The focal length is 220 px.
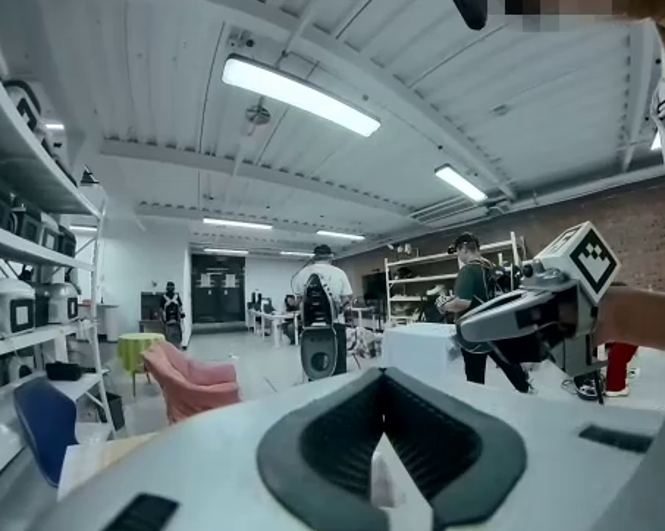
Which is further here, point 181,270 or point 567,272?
point 181,270

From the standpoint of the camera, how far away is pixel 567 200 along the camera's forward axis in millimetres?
2380

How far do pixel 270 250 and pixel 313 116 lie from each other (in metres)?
4.077

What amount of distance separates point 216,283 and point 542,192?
7.390 metres

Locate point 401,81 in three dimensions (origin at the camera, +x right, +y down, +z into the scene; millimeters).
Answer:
(505, -1539, 1454)

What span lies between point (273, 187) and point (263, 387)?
9.692 ft

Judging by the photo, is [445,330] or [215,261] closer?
[445,330]

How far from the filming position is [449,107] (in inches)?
64.61

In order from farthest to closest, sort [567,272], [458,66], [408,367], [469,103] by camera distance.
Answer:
1. [408,367]
2. [469,103]
3. [458,66]
4. [567,272]

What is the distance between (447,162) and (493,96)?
4.026 feet

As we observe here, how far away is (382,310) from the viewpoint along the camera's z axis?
15.988 feet

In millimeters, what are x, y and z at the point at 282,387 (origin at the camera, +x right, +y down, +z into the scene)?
(-706, 1620, 2792)

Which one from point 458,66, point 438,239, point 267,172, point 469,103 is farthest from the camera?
point 438,239

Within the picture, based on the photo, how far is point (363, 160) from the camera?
2.743 metres

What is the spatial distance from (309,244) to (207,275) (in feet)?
9.129

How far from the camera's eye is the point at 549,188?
249.7cm

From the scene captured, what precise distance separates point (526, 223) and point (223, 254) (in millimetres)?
6855

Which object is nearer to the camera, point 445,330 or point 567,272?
point 567,272

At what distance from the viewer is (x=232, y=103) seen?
1755 millimetres

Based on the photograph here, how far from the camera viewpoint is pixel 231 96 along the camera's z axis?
1.667 meters

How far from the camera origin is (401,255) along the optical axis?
467.6 centimetres

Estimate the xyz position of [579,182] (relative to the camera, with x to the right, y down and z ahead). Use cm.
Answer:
(388.6, -136.9, 209.1)

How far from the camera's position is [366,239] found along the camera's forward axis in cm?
517.4
